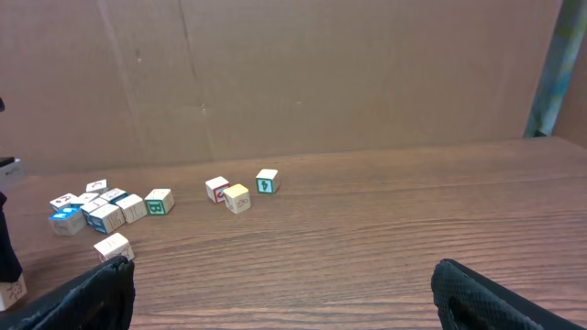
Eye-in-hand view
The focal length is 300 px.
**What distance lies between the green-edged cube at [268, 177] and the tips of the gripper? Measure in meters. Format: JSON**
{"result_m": 0.397}

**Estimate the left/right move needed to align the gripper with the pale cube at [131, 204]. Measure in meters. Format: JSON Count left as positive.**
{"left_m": 0.243}

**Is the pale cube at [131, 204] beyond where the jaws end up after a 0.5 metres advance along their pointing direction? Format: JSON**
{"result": false}

